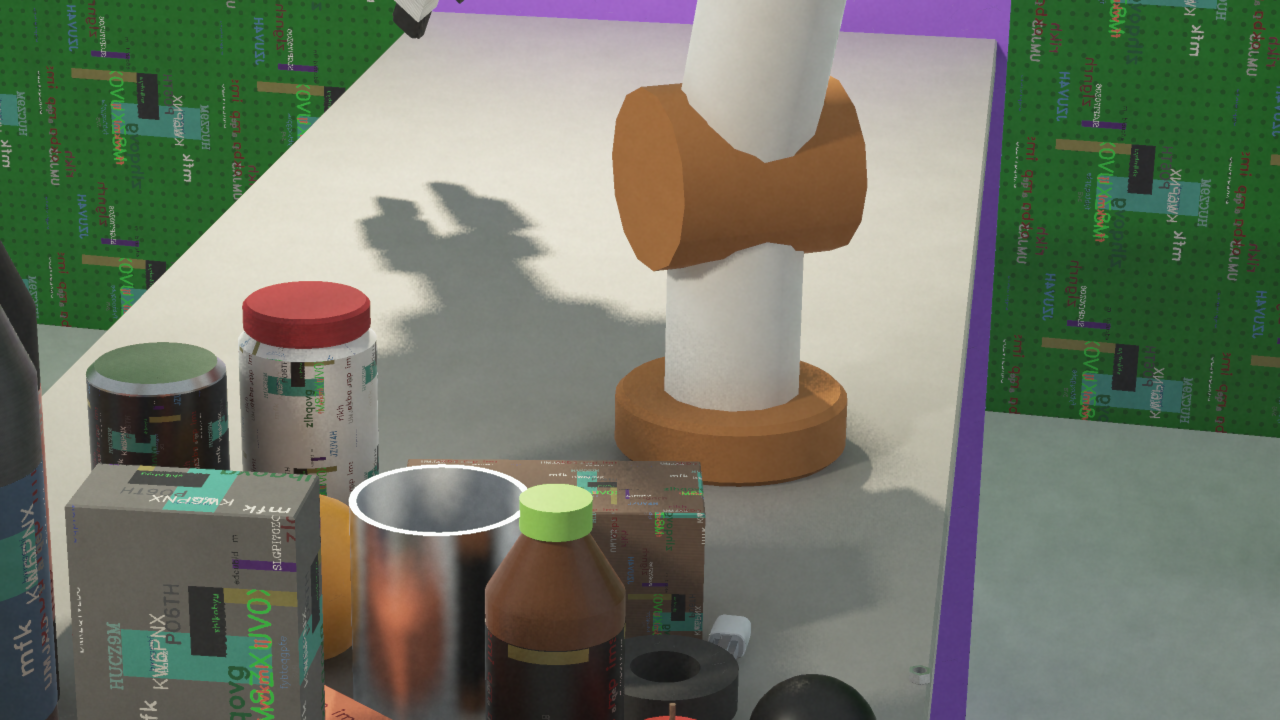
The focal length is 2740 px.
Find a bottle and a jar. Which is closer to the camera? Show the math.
Bottle: at (555, 617), depth ≈ 110.8 cm
Jar: at (309, 384), depth ≈ 130.7 cm
Depths: 110.8 < 130.7
Closer: bottle
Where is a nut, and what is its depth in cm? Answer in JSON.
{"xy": [919, 675], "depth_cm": 126.6}
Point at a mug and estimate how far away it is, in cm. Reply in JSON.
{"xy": [426, 586], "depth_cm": 117.3}
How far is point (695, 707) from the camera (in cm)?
121.3
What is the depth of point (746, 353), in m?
1.488
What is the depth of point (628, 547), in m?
1.278
